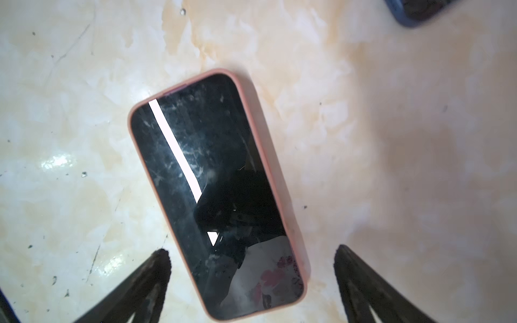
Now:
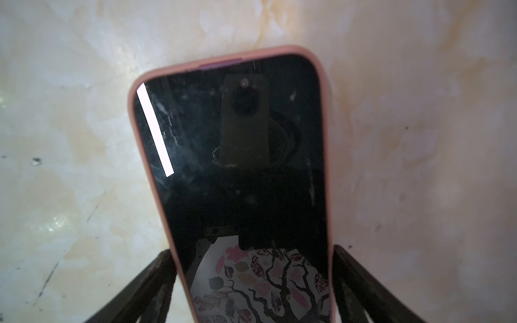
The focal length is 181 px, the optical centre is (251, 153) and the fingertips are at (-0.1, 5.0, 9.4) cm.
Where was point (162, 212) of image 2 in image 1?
[159, 201]
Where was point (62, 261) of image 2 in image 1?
[102, 244]
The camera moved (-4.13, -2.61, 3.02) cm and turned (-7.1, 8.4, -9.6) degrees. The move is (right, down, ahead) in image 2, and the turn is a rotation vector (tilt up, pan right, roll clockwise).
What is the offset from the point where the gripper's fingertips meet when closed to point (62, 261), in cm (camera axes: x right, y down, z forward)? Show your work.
Same point in image 1: (102, 244)
Lens distortion: small
With the camera's turn undone = (102, 244) rotated by (7.1, -8.4, 9.6) degrees = (47, 198)
Parallax in y = 198 - 261 = -63 px
Pixels from centre = 198 - 153 = 45 px
Depth = (focal length * move down - pixels from centre * move ahead) / parallax = (181 * (-2.61) - 45 * 3.02) / (-63) = (-472.41 - 135.9) / (-63) = -608.31 / (-63) = 9.7 cm
Right of the camera: about -10.1 cm
Down from the camera: about 5.4 cm
From the fingertips = (right, down, depth) - fingertips = (-10.1, 5.4, 9.7) - (-0.1, 5.0, 9.4) = (-10.0, 0.4, 0.3) cm
Between the fingers? no
